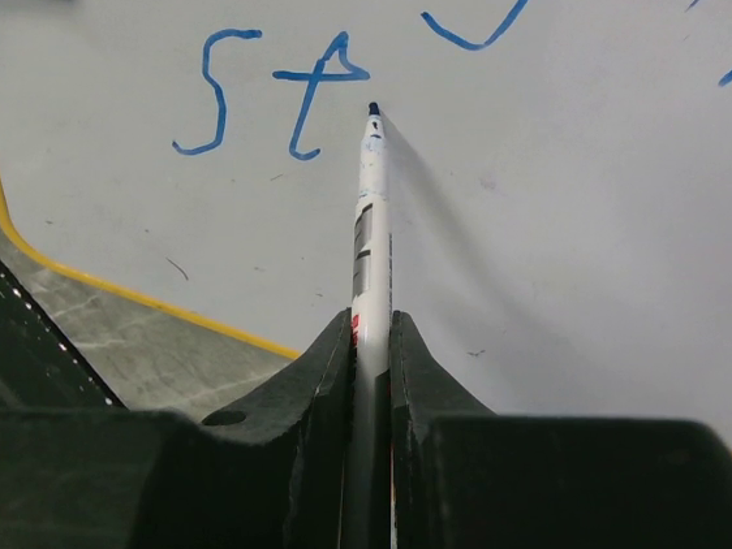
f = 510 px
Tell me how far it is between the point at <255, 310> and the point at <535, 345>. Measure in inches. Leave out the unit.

4.5

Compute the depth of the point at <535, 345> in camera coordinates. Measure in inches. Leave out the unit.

7.6

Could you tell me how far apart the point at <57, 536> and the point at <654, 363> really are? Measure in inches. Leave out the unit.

7.9

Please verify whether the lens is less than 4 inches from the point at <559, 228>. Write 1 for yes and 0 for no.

0

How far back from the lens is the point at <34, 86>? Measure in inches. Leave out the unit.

6.6

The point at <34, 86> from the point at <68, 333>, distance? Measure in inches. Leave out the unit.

7.0

